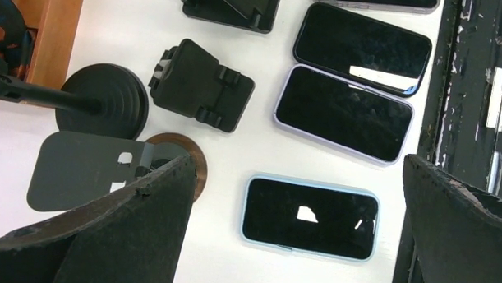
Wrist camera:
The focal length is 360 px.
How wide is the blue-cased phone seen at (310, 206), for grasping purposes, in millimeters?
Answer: around 69 mm
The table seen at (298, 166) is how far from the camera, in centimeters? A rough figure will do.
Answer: around 41 cm
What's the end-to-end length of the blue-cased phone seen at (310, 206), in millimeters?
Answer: around 145 mm
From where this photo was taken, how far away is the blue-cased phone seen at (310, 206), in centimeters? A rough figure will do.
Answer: around 39 cm
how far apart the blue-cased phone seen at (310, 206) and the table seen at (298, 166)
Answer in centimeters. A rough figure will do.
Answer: around 5 cm
